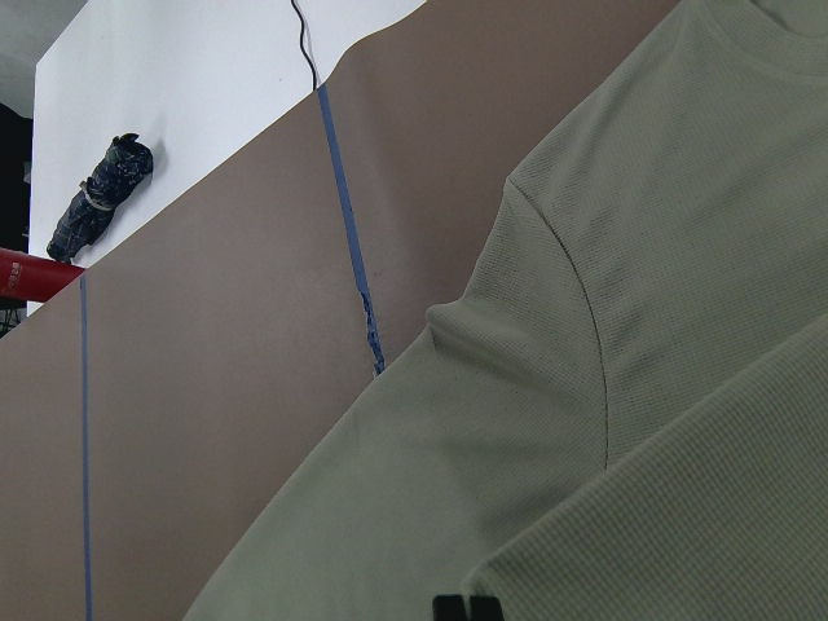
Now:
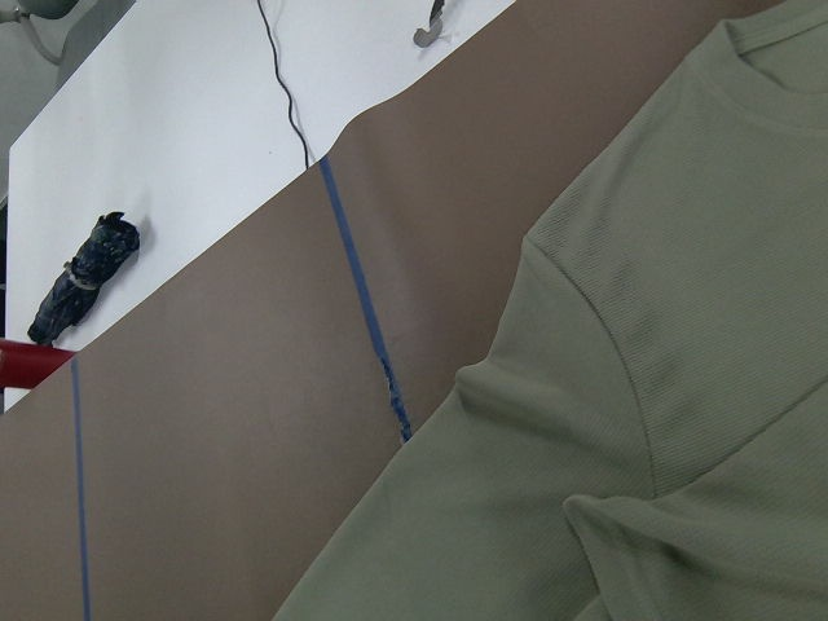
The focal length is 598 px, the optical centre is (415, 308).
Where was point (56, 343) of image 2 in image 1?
[74, 261]
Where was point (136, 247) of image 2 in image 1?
[149, 170]
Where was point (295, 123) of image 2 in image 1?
[306, 50]
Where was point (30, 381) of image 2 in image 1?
[45, 295]
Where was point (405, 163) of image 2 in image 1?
[399, 95]
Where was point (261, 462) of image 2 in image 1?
[246, 386]
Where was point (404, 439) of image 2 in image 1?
[376, 372]
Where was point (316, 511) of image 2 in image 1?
[292, 436]
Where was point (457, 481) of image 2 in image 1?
[422, 417]
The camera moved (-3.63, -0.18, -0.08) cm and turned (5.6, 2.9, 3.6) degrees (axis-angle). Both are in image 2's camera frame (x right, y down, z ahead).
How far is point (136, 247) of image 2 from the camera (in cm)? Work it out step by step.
In image 1: (149, 170)
Lens distortion: small
Without the rotation = (149, 170) rotated by (-5.6, -2.9, -3.6) degrees = (110, 246)
Disparity in x = 110 − 136 = -26 px
Pixels from centre = 110 − 415 = -305 px
Depth = (focal length × move right − pixels from centre × move ahead) ÷ disparity = (598 × (-3.63) − (-305) × (-0.08)) ÷ (-26) = (-2170.74 − 24.4) ÷ (-26) = -2195.14 ÷ (-26) = 84.4 cm
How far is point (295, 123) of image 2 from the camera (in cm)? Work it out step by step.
In image 1: (306, 50)
Lens distortion: small
Without the rotation = (306, 50) rotated by (-5.6, -2.9, -3.6) degrees = (265, 122)
Disparity in x = 265 − 295 = -30 px
Pixels from centre = 265 − 415 = -150 px
Depth = (focal length × move right − pixels from centre × move ahead) ÷ disparity = (598 × (-3.63) − (-150) × (-0.08)) ÷ (-30) = (-2170.74 − 12) ÷ (-30) = -2182.74 ÷ (-30) = 72.8 cm
